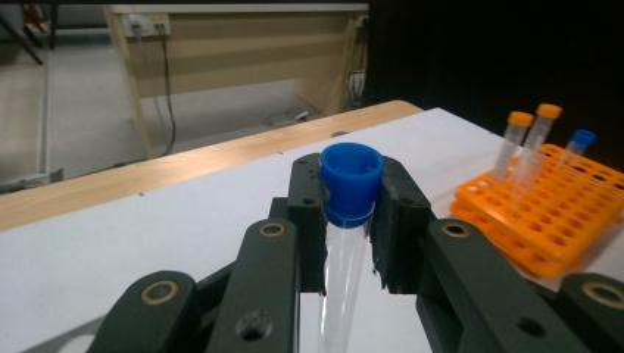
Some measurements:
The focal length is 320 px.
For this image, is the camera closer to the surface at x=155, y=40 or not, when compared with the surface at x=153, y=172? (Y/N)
N.

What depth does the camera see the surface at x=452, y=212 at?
15.3 inches.

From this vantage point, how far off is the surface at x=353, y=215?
4.0 inches.

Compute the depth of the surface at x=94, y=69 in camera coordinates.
104.6 inches.

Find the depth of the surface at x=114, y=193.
16.4 inches.

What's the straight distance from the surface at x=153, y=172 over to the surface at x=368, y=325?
14.1 inches.

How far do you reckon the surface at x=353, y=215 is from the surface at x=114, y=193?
16.5 inches.

